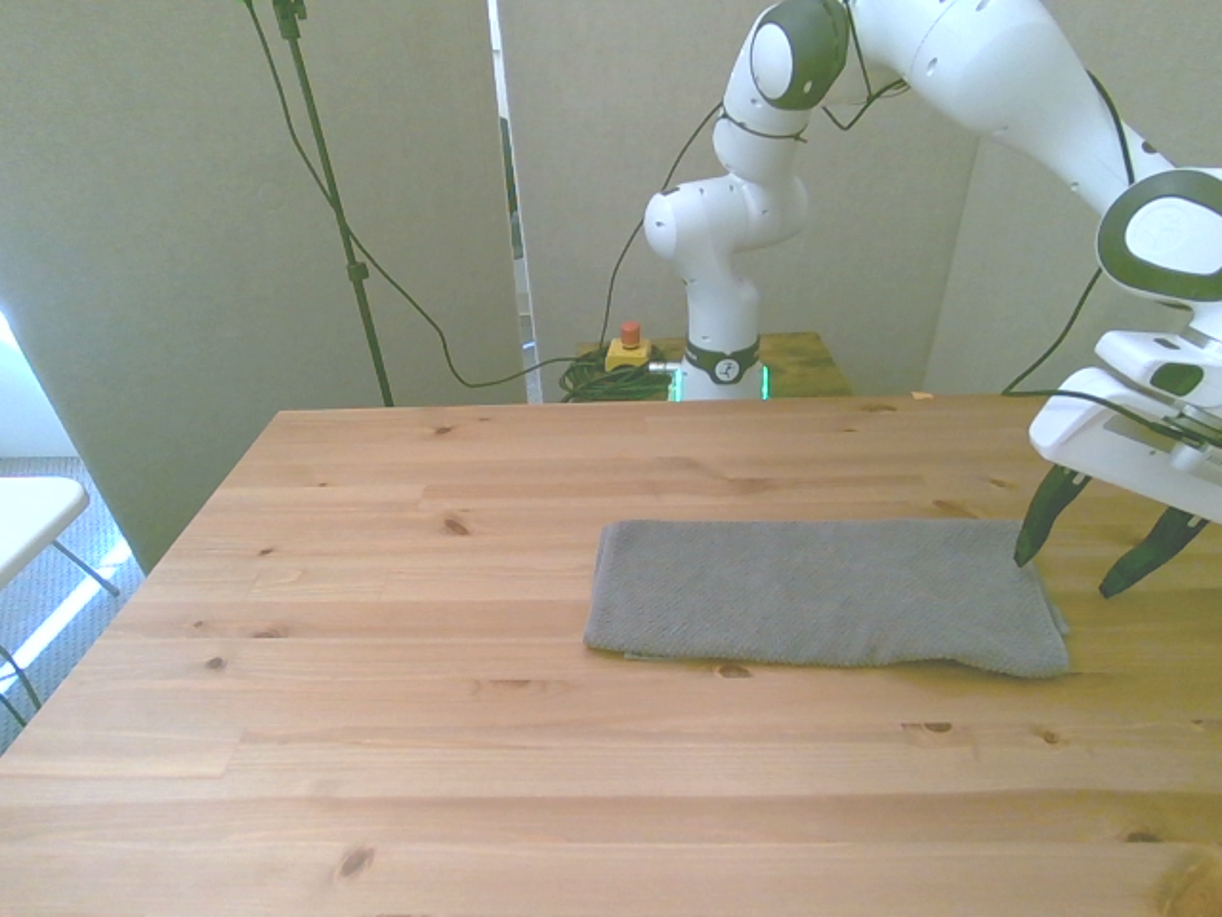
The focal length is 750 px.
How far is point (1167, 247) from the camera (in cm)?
53.6
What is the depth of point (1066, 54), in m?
0.622
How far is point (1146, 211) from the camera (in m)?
0.545
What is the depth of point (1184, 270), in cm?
52.8
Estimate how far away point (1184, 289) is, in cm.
53.8
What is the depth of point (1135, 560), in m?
0.631
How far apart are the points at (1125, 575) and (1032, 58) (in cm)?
44.0
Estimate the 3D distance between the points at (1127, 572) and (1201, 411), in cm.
15.7
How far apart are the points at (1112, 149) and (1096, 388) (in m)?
0.257
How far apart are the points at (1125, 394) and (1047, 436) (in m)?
0.058
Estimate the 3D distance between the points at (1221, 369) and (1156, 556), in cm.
17.7
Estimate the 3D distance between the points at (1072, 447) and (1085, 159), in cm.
28.6
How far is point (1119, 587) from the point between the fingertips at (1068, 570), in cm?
4.2
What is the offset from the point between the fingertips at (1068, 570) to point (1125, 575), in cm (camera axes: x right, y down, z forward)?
4.2, 0.3, -1.1
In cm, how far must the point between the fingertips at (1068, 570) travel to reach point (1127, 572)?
4.5
